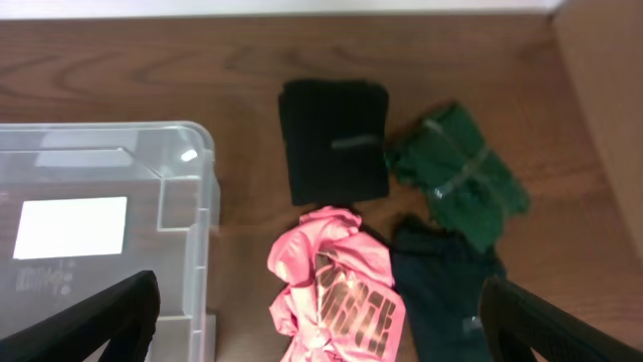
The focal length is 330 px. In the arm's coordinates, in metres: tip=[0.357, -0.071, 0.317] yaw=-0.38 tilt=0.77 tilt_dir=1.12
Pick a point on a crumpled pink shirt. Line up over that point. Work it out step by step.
Crumpled pink shirt: at (337, 292)
Spot straight below the gripper: (302, 295)
Gap right in the image: about 0.038 m
Gap up in the image: about 0.004 m
Image right, in the arm's axes = (cos(yaw), sin(yaw)) = (cos(-0.38), sin(-0.38)) = (0.929, -0.371)
Image up, in the arm's axes = (-sin(yaw), cos(yaw)) = (0.371, 0.929)
Move = gap right * image right + gap up * image up = 0.038 * (0.929, -0.371) + 0.004 * (0.371, 0.929) = (0.037, -0.010) m
New position = tip + move = (0.357, -0.071) + (0.037, -0.010) = (0.394, -0.081) m
Distance to move = sqrt(0.037^2 + (-0.010)^2) = 0.038 m
Lined up to begin with (within 0.02 m)? 0.038 >= 0.02, so no
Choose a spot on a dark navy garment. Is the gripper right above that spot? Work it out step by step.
Dark navy garment: at (441, 287)
Spot straight below the gripper: (302, 295)
Gap right in the image: about 0.166 m
Gap up in the image: about 0.009 m
Image right, in the arm's axes = (cos(yaw), sin(yaw)) = (cos(-0.38), sin(-0.38)) = (0.929, -0.371)
Image up, in the arm's axes = (-sin(yaw), cos(yaw)) = (0.371, 0.929)
Move = gap right * image right + gap up * image up = 0.166 * (0.929, -0.371) + 0.009 * (0.371, 0.929) = (0.158, -0.053) m
New position = tip + move = (0.357, -0.071) + (0.158, -0.053) = (0.515, -0.124) m
Distance to move = sqrt(0.158^2 + (-0.053)^2) = 0.167 m
Lined up (within 0.02 m)? 0.167 >= 0.02, so no
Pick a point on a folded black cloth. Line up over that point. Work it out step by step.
Folded black cloth: at (334, 141)
Spot straight below the gripper: (302, 295)
Gap right in the image: about 0.037 m
Gap up in the image: about 0.188 m
Image right, in the arm's axes = (cos(yaw), sin(yaw)) = (cos(-0.38), sin(-0.38)) = (0.929, -0.371)
Image up, in the arm's axes = (-sin(yaw), cos(yaw)) = (0.371, 0.929)
Move = gap right * image right + gap up * image up = 0.037 * (0.929, -0.371) + 0.188 * (0.371, 0.929) = (0.104, 0.161) m
New position = tip + move = (0.357, -0.071) + (0.104, 0.161) = (0.461, 0.090) m
Distance to move = sqrt(0.104^2 + 0.161^2) = 0.192 m
Lined up to begin with (within 0.02 m)? 0.192 >= 0.02, so no
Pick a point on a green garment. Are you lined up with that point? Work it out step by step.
Green garment: at (457, 181)
Spot straight below the gripper: (302, 295)
Gap right in the image: about 0.194 m
Gap up in the image: about 0.137 m
Image right, in the arm's axes = (cos(yaw), sin(yaw)) = (cos(-0.38), sin(-0.38)) = (0.929, -0.371)
Image up, in the arm's axes = (-sin(yaw), cos(yaw)) = (0.371, 0.929)
Move = gap right * image right + gap up * image up = 0.194 * (0.929, -0.371) + 0.137 * (0.371, 0.929) = (0.231, 0.055) m
New position = tip + move = (0.357, -0.071) + (0.231, 0.055) = (0.588, -0.016) m
Distance to move = sqrt(0.231^2 + 0.055^2) = 0.237 m
Lined up (within 0.02 m)? 0.237 >= 0.02, so no
